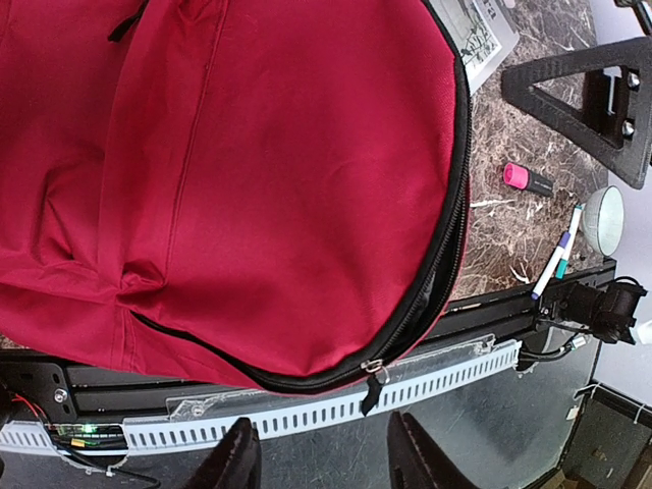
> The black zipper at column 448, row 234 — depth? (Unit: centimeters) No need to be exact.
Close to 16 centimeters.
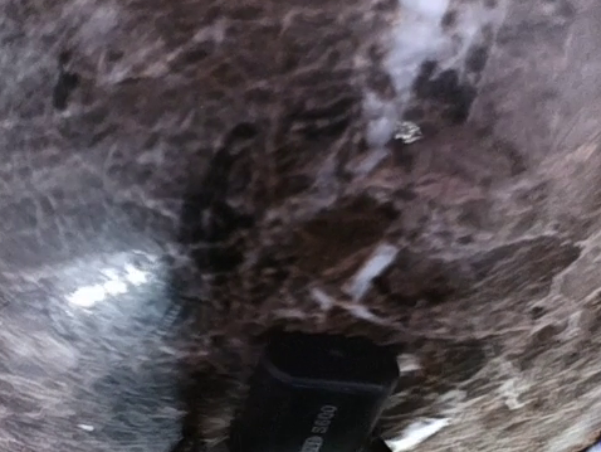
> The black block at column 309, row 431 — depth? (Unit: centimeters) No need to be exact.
Close to 7 centimeters.
